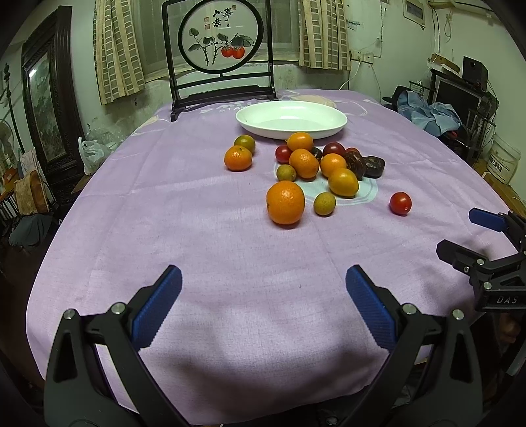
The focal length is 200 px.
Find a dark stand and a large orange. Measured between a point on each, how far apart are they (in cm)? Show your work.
Dark stand: pixel (222, 49), depth ~ 50.0 cm
Large orange: pixel (285, 202), depth ~ 20.0 cm
Gap in the image plane ~ 53.9 cm
Depth gap = 50.0 - 20.0 = 30.0 cm
Straight-line distance = sqrt(gap in the image plane**2 + depth gap**2) = sqrt(53.9**2 + 30.0**2) = 61.7 cm
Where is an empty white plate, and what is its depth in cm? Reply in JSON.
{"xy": [291, 118], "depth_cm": 47.8}
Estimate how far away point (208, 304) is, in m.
0.15
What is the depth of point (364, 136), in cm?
40.7
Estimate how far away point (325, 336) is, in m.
0.12
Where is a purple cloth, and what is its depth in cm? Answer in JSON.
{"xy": [197, 230], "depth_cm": 22.1}
